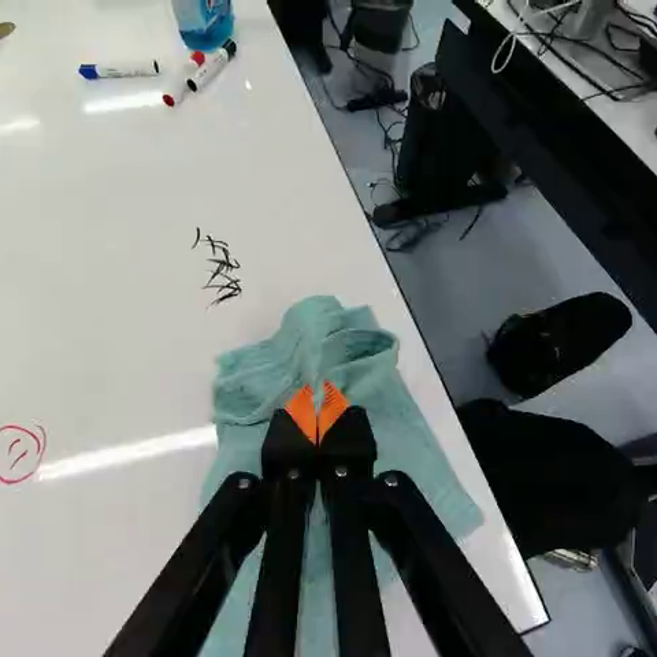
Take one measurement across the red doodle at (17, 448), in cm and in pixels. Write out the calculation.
Actual size ≈ 4.6 cm
Edge pixels: (17, 426), (17, 482)
Size in pixels = 482 − 426 = 56 px
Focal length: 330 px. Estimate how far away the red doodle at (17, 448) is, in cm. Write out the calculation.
Depth = focal length × actual size ÷ size in pixels = 330 × 4.6 ÷ 56 = 27.1 cm
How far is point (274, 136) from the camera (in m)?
0.431
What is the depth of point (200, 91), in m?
0.472
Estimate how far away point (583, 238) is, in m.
0.570
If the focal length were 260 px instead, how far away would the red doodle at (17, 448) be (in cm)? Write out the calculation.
Depth = focal length × actual size ÷ size in pixels = 260 × 4.6 ÷ 56 = 21.4 cm
